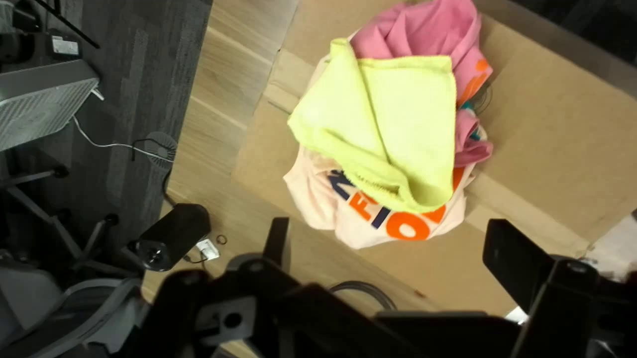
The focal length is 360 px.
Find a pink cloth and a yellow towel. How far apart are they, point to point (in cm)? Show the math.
Pink cloth: pixel (428, 29), depth ≈ 36.5 cm
Yellow towel: pixel (372, 117), depth ≈ 38.4 cm
Gap in the image plane ≈ 10.1 cm
Depth gap = 38.4 - 36.5 = 1.9 cm
Total distance = √(gap in the image plane² + depth gap²) = √(10.1² + 1.9²) = 10.3 cm
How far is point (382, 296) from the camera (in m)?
0.93
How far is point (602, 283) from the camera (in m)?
0.11
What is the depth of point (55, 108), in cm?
177.5
